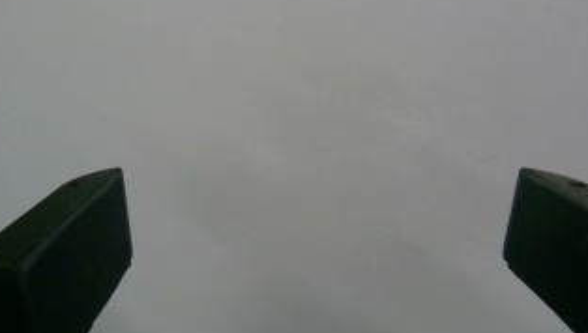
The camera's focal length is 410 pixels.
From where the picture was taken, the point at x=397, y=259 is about 18.2 cm away.
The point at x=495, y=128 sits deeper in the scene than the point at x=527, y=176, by 12.3 cm.
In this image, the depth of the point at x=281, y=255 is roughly 18.8 cm.
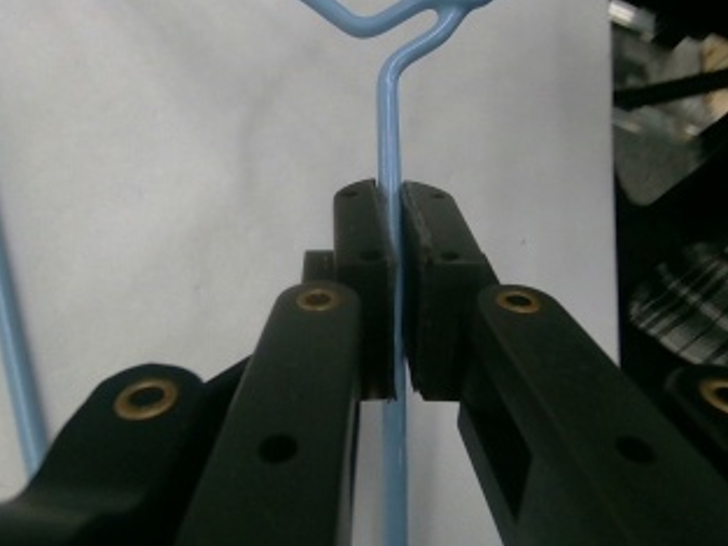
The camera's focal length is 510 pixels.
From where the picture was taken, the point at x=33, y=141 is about 13.4 cm away.
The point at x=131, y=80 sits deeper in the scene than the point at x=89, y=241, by 2.4 cm.
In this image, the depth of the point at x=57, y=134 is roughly 13.7 cm.
